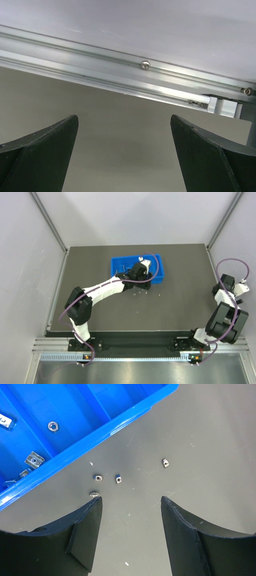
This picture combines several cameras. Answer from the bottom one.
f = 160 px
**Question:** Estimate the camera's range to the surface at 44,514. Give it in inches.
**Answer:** around 9.4in

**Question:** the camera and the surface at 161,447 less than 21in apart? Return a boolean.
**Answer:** true

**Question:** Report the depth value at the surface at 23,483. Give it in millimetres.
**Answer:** around 153mm

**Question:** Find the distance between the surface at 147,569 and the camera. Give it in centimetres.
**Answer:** around 28.7cm

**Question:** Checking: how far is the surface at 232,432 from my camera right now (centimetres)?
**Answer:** around 30.0cm

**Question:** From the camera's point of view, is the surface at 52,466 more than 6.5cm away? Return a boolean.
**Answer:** true

